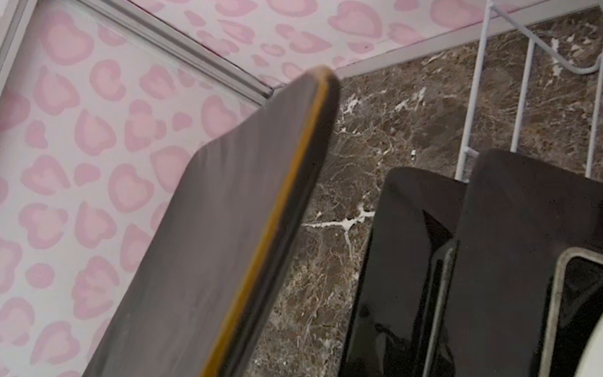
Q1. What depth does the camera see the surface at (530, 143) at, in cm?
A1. 45.2

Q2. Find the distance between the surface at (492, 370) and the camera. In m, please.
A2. 0.206

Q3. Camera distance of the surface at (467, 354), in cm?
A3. 20.9

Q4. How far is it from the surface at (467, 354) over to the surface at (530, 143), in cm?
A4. 29.8

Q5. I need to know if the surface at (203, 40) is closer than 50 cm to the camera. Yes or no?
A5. no

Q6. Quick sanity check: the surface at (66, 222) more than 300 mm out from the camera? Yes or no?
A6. yes

